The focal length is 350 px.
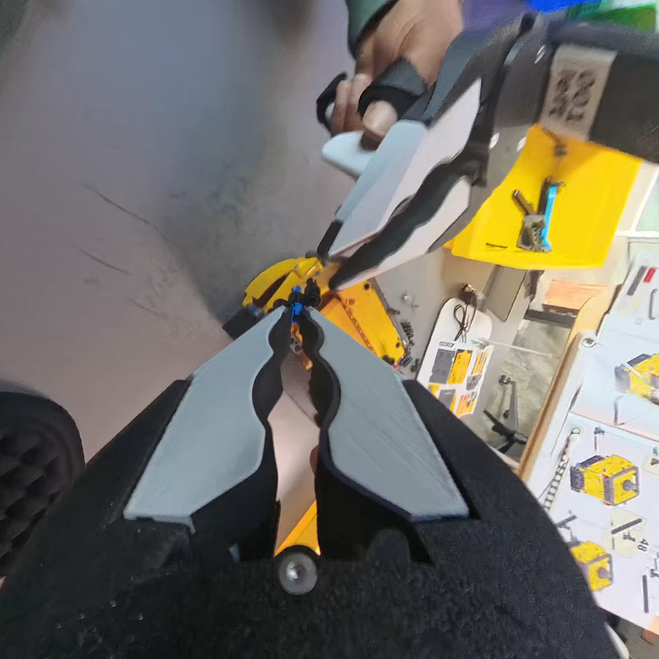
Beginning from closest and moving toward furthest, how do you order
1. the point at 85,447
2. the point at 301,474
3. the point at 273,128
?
the point at 85,447, the point at 273,128, the point at 301,474

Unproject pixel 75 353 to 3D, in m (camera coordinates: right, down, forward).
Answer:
(-0.171, 0.017, 0.221)

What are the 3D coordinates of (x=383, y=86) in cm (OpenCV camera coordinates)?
(2.4, -11.7, 17.9)

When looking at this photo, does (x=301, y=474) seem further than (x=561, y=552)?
Yes

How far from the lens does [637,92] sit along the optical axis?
0.173 meters

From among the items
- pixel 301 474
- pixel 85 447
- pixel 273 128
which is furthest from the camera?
pixel 301 474

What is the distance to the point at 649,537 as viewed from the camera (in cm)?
37.8

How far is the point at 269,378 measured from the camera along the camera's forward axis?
0.321ft

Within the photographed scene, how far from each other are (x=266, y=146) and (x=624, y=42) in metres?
0.211

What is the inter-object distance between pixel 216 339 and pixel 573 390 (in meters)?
0.377

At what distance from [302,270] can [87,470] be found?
0.208 m

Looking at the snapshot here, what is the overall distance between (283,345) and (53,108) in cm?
20.4

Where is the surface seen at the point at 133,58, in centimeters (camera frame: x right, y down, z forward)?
(-12.1, -16.3, 21.2)

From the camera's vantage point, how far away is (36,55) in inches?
7.18

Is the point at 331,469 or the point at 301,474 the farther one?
the point at 301,474

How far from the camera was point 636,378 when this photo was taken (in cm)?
39.1

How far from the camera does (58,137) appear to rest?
194mm

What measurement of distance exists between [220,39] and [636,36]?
230 millimetres

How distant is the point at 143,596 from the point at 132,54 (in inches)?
10.95

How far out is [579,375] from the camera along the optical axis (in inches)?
15.77

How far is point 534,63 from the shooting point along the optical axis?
0.619 feet

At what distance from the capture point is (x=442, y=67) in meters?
0.156

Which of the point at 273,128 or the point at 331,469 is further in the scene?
the point at 273,128
